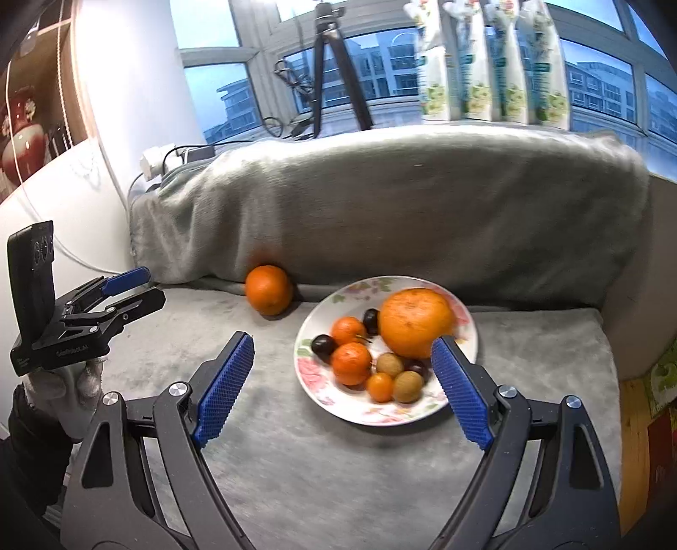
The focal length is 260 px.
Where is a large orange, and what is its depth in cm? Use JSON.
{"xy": [413, 321], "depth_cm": 21.5}
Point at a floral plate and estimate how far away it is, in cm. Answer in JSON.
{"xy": [423, 413], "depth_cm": 17.3}
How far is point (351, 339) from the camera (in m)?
0.252
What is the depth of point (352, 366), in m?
0.216
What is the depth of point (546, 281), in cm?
21.8
